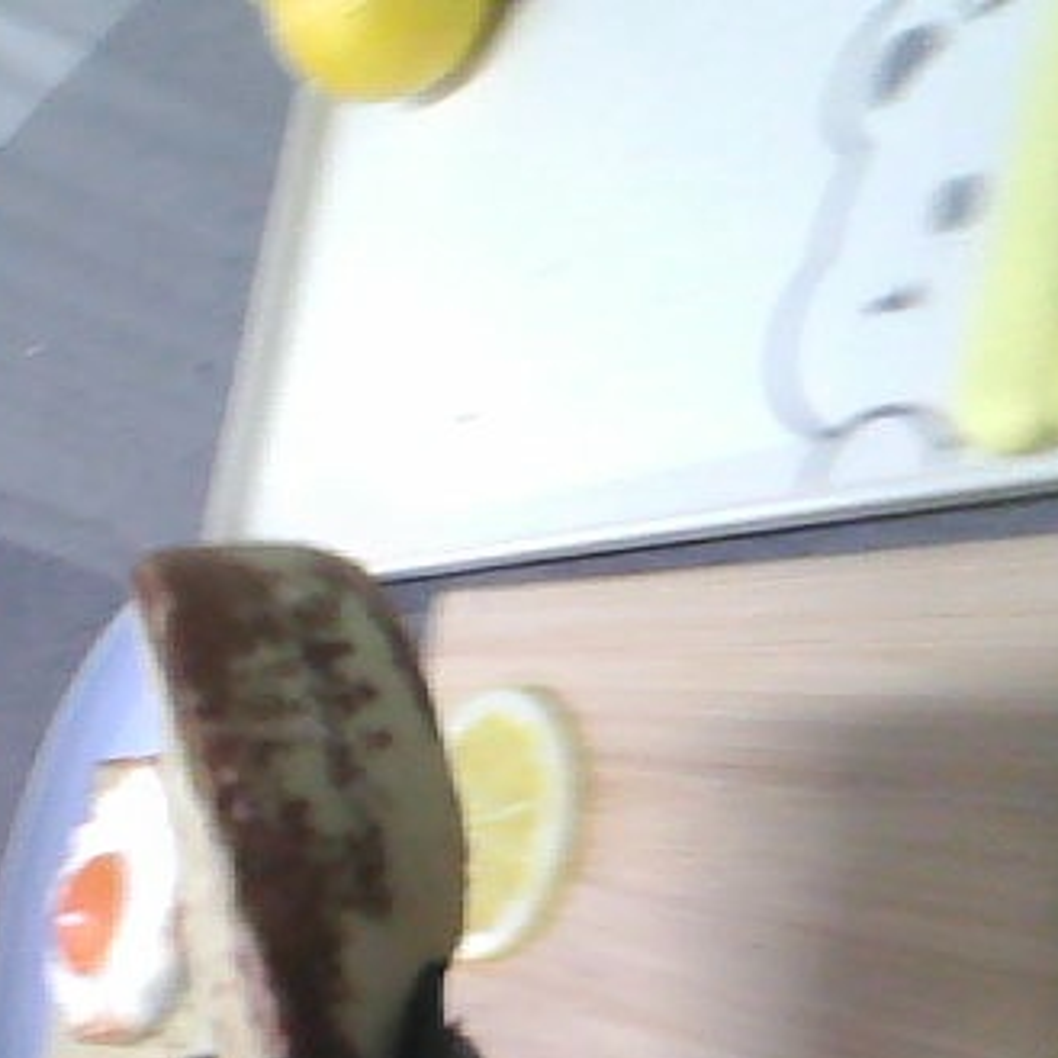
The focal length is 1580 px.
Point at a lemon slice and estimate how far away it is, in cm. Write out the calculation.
Location: (512, 747)
Edges: (508, 688), (522, 939)
Size in pixels = √((522 − 508)² + (939 − 688)²) = 251 px
Physical size ≈ 5.4 cm
Distance from the camera = focal length × physical size ÷ size in pixels = 1580 × 5.4 ÷ 251 = 34.0 cm
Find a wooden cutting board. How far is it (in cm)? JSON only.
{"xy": [918, 1021], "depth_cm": 22.9}
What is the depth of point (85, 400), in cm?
73.9
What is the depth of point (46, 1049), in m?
0.504
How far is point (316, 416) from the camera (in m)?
0.505
